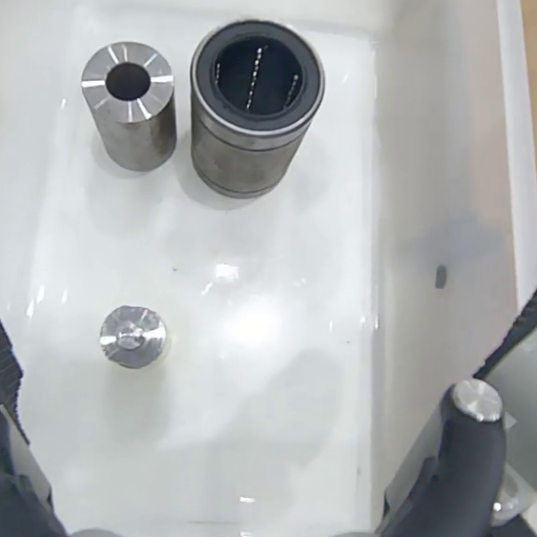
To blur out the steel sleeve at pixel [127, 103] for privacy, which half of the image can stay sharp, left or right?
right
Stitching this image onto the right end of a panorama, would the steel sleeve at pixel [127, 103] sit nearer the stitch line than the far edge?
yes
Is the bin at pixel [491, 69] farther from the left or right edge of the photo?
left
